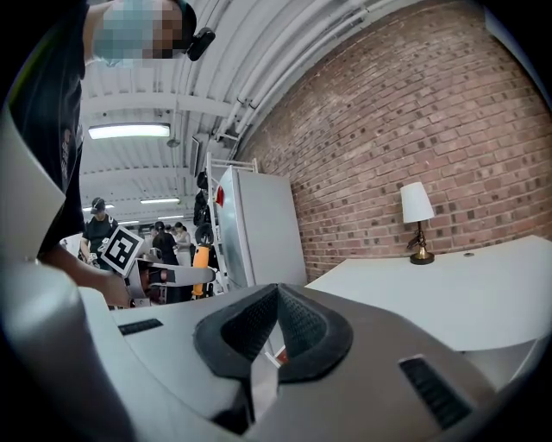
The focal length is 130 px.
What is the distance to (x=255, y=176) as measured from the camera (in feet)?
3.142

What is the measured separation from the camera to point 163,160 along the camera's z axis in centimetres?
222.1

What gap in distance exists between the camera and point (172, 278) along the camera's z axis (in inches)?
6.11

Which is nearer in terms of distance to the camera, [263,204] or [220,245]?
[263,204]

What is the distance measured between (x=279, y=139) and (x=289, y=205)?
0.809m

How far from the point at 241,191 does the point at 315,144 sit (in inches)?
28.64

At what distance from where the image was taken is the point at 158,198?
3260mm

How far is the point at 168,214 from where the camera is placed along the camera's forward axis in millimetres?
3712

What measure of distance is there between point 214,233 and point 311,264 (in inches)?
38.44

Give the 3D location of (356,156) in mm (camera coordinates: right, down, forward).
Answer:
(527, -410, 749)

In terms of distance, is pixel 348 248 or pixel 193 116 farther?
pixel 193 116

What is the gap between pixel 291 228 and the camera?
3.572 ft

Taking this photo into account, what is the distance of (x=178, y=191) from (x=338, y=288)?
494.6 centimetres

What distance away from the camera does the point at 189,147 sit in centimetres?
214.8

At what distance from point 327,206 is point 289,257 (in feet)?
1.647

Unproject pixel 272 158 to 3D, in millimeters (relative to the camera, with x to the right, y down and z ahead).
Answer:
(-57, -706, 1467)

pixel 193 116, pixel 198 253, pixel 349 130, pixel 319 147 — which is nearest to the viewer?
pixel 198 253

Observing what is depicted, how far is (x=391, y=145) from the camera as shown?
564 mm

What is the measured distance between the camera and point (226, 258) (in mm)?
1109

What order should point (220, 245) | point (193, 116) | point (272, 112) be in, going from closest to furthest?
point (220, 245), point (272, 112), point (193, 116)

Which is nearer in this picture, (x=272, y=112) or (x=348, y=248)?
(x=348, y=248)

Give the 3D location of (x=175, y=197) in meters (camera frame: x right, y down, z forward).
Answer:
(-3.387, -0.685, 3.651)

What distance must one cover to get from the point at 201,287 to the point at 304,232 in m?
1.056
